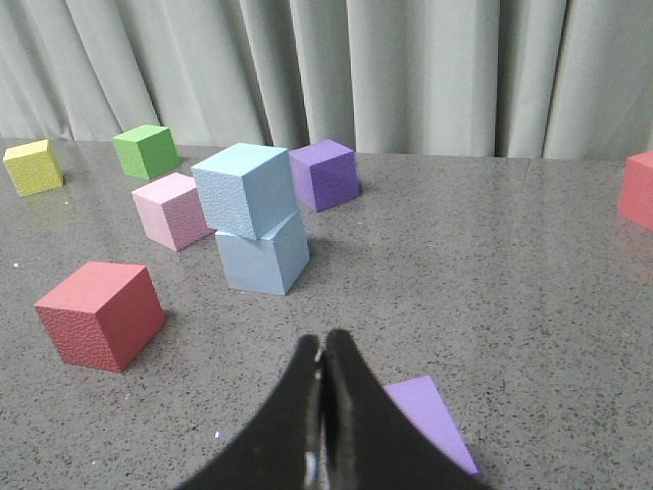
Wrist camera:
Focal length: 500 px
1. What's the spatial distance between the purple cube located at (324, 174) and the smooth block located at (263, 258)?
16.8 centimetres
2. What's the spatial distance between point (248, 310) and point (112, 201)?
35.1 centimetres
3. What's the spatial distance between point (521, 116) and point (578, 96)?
6.4 centimetres
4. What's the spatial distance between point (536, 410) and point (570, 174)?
35.6 centimetres
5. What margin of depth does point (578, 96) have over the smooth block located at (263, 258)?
14.6 centimetres
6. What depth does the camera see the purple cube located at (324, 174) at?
57.1 centimetres
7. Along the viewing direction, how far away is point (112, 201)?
69.0 centimetres
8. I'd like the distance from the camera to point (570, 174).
58.4 centimetres
